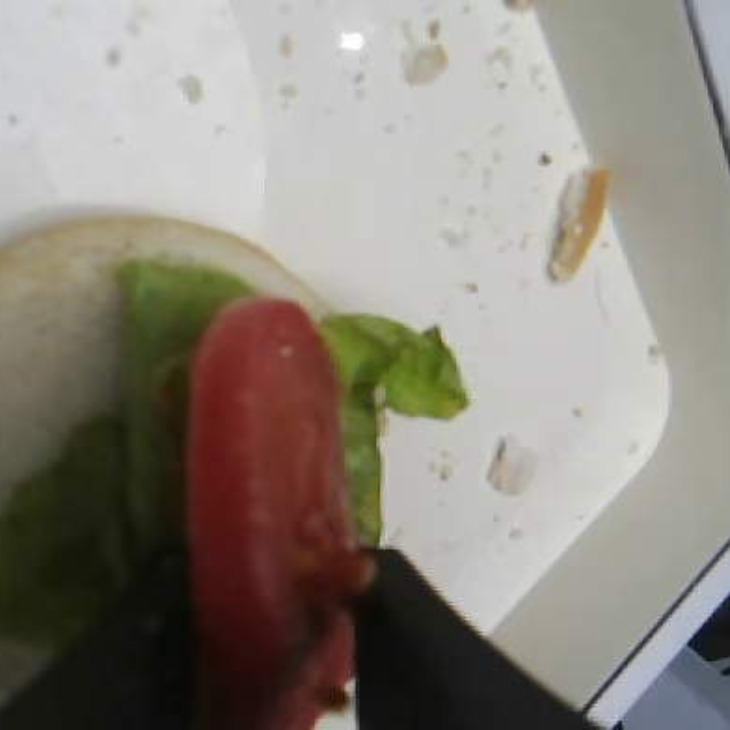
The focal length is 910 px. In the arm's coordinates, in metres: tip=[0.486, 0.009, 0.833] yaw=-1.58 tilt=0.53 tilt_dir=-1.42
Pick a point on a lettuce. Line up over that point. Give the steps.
Lettuce: pixel (94, 540)
Going straight down, the gripper lands at: (151, 506)
Gap right in the image ≈ -0.016 m
Gap up in the image ≈ 0.004 m
Image right, in the arm's axes = (cos(yaw), sin(yaw)) = (cos(-1.58), sin(-1.58)) = (-0.009, -1.000)
Image up, in the arm's axes = (-sin(yaw), cos(yaw)) = (1.000, -0.009)
Move = gap right × image right + gap up × image up = -0.016 × (-0.009, -1.000) + 0.004 × (1.000, -0.009) = (0.004, 0.016) m
Goal = tip + move = (0.486, 0.009) + (0.004, 0.016) = (0.490, 0.025) m
Distance to move = √(0.004² + 0.016²) = 0.016 m
Lined up already (within 0.02 m)? 0.016 < 0.02, so yes
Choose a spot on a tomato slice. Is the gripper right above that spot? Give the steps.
Tomato slice: pixel (267, 540)
Going straight down, the gripper lands at: (151, 506)
Gap right in the image ≈ -0.010 m (measured parallel to the ground, though from here the point appears right of the landing spot)
Gap up in the image ≈ 0.019 m (measured parallel to the ground, though from here the point appears below the landing spot)
Image right, in the arm's axes = (cos(yaw), sin(yaw)) = (cos(-1.58), sin(-1.58)) = (-0.009, -1.000)
Image up, in the arm's axes = (-sin(yaw), cos(yaw)) = (1.000, -0.009)
Move = gap right × image right + gap up × image up = -0.010 × (-0.009, -1.000) + 0.019 × (1.000, -0.009) = (0.019, 0.010) m
Goal = tip + move = (0.486, 0.009) + (0.019, 0.010) = (0.505, 0.019) m
Distance to move = √(0.019² + 0.010²) = 0.021 m
Lined up (within 0.02 m)? 0.021 ≥ 0.02, so no
